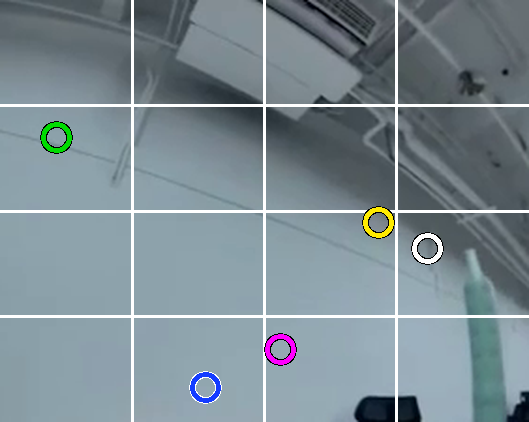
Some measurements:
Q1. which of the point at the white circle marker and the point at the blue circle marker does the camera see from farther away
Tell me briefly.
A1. I think the point at the white circle marker.

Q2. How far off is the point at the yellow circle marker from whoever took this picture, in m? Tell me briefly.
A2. Approximately 2.24 m.

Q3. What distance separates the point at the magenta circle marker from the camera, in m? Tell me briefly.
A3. It's 1.32 m away.

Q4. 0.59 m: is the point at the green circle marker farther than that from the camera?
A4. yep

